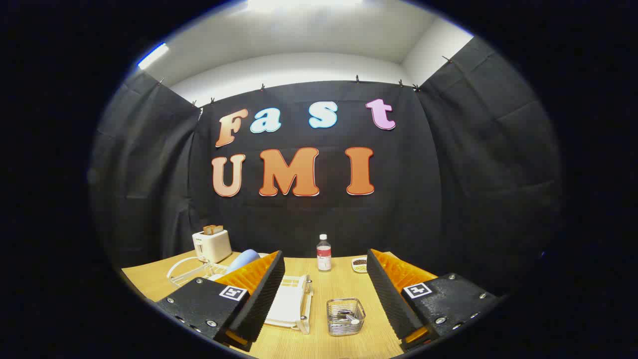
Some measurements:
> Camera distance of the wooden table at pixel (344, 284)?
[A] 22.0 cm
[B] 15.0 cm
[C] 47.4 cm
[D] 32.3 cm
C
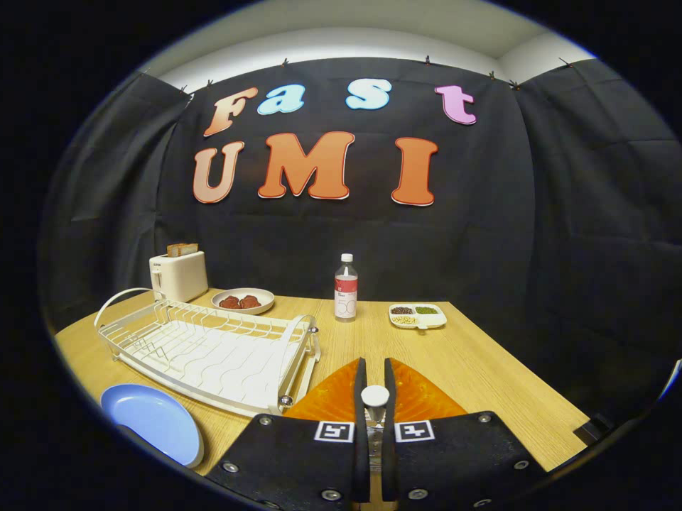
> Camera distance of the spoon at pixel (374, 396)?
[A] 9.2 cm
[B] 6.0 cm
A
